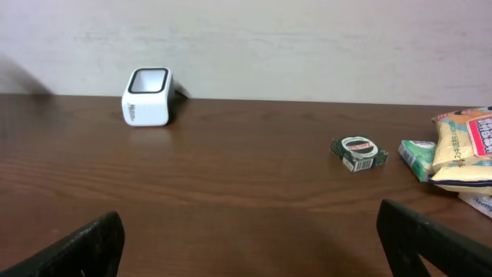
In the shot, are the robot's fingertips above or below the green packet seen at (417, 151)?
below
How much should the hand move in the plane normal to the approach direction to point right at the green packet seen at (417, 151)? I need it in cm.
26.4 centimetres right and 10.5 centimetres down
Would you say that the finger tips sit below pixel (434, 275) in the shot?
no
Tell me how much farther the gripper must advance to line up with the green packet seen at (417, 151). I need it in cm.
approximately 26.5 centimetres
